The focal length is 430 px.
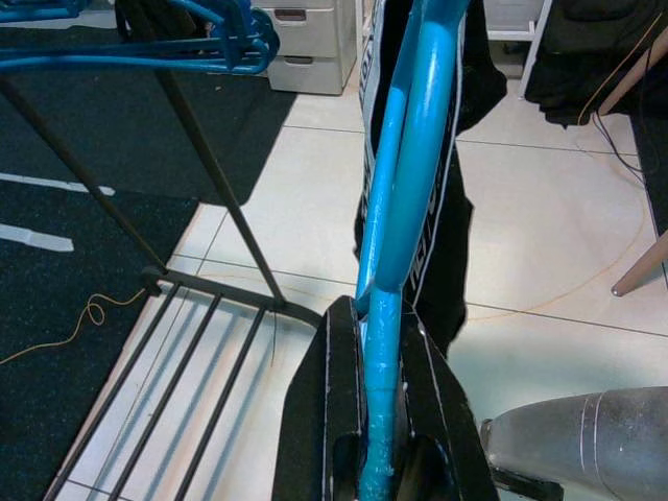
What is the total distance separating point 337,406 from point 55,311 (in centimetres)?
127.4

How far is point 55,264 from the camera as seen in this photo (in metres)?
1.198

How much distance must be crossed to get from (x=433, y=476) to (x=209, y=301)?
1065mm

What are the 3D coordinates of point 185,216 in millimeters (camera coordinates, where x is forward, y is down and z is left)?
(1246, -98, 446)

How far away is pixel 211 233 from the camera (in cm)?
120.2

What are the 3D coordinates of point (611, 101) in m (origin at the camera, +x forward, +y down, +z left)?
(1.282, -0.451, -0.833)

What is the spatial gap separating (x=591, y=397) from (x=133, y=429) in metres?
0.864

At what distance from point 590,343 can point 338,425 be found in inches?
40.71

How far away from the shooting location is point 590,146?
4.191 feet

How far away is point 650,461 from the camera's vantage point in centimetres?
28.9

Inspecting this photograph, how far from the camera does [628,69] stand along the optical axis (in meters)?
1.206

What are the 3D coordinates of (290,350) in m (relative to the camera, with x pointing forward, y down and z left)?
(0.956, 0.226, 0.105)

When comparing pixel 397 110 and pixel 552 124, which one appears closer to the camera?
pixel 397 110

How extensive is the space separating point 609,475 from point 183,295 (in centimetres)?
97.9

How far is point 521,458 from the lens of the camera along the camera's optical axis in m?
0.420

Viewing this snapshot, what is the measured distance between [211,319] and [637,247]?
1.071 m

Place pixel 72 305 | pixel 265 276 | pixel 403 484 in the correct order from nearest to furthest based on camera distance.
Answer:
pixel 403 484
pixel 265 276
pixel 72 305

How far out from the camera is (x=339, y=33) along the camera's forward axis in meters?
1.339

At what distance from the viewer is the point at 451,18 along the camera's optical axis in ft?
0.226

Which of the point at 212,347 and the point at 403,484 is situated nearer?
the point at 403,484

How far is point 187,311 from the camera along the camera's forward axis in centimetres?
105.6

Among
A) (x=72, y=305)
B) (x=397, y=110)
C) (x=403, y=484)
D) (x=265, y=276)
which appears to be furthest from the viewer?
(x=72, y=305)

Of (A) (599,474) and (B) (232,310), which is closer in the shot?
(A) (599,474)
